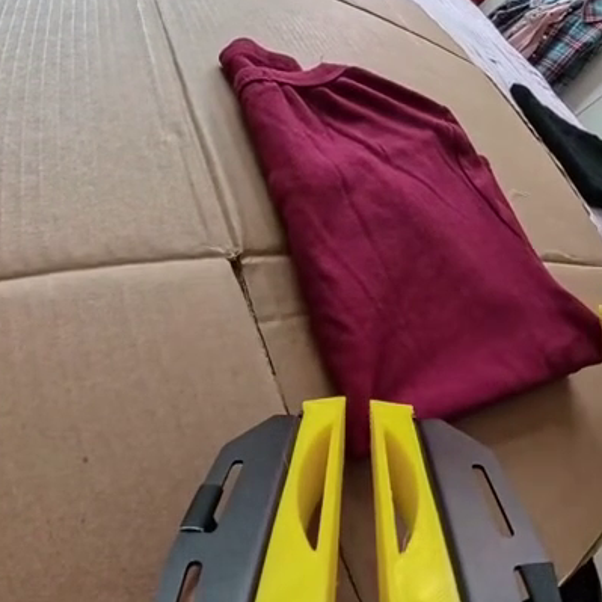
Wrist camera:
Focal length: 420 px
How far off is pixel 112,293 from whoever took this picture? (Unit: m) 0.231m
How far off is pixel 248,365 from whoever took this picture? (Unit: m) 0.246m
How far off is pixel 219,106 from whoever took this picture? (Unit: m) 0.366m
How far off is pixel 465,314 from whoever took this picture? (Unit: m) 0.336m
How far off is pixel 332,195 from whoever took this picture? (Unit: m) 0.329m
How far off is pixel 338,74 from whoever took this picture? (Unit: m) 0.416m
